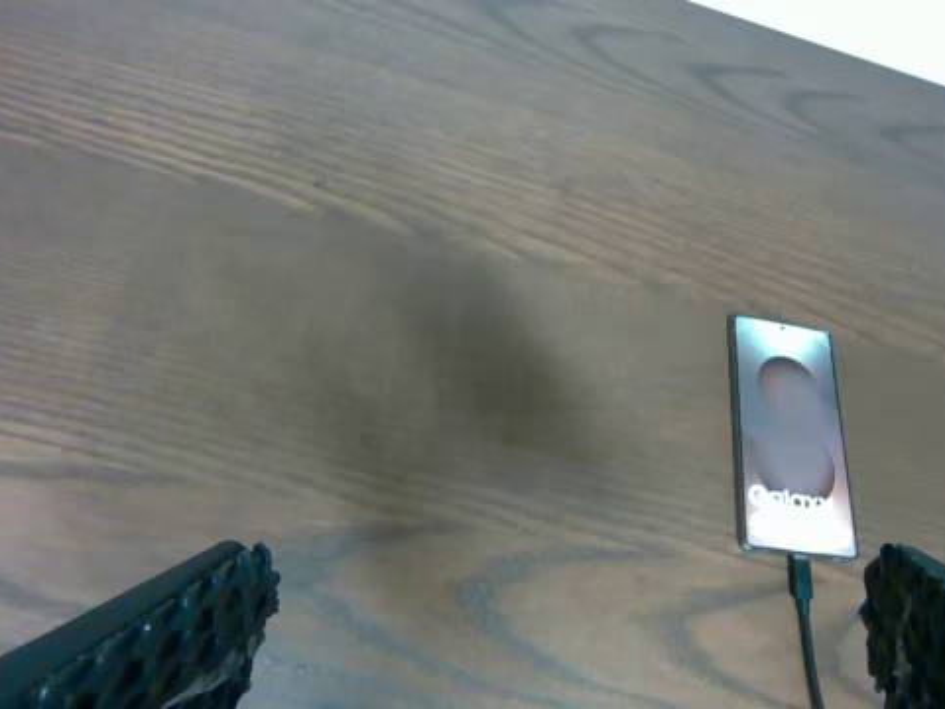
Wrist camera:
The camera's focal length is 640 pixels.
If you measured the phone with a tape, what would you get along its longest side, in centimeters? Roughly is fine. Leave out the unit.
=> 16
